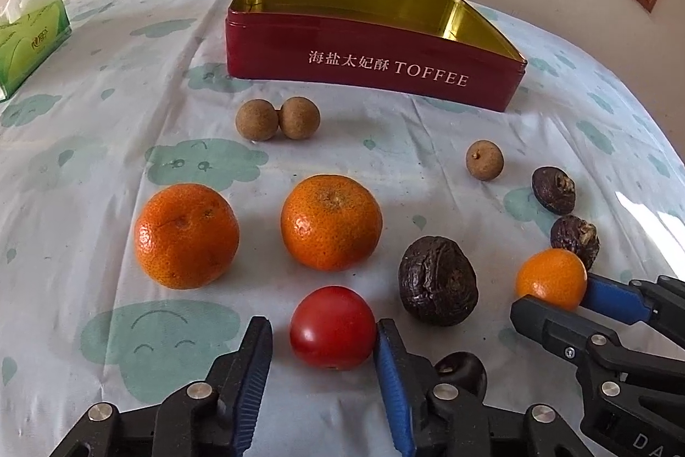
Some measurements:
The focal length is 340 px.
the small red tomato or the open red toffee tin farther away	open red toffee tin
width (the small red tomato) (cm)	3.0
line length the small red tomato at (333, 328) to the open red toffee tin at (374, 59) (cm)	18.7
